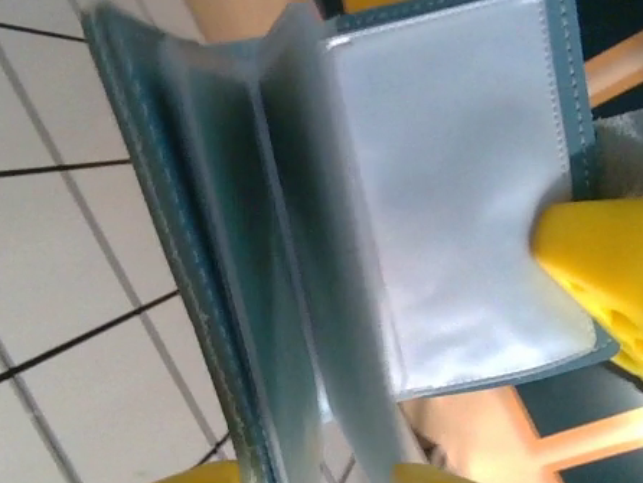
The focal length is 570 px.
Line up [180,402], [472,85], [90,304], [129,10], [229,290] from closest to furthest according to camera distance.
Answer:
[229,290] → [472,85] → [90,304] → [180,402] → [129,10]

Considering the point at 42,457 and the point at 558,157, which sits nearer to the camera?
the point at 558,157

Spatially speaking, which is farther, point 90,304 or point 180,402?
point 180,402

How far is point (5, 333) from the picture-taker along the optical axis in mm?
267

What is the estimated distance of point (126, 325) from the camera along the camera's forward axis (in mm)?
336

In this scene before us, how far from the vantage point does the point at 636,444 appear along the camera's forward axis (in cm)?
61.0

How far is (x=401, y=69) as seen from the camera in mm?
145

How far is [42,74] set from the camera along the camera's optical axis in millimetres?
375

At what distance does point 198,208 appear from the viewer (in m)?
0.086

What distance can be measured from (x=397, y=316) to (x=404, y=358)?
12 millimetres

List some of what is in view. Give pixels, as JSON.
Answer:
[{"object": "clear sleeves", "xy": [447, 206]}]

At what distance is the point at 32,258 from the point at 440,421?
0.522 m

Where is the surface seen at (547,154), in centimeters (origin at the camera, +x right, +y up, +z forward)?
(5.9, 2.2, 15.1)

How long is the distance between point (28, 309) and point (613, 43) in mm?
552

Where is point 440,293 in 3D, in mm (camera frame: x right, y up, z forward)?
(32, -14, 154)

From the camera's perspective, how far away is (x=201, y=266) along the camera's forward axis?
0.085 metres

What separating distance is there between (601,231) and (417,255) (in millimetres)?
46

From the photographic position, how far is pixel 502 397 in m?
0.648
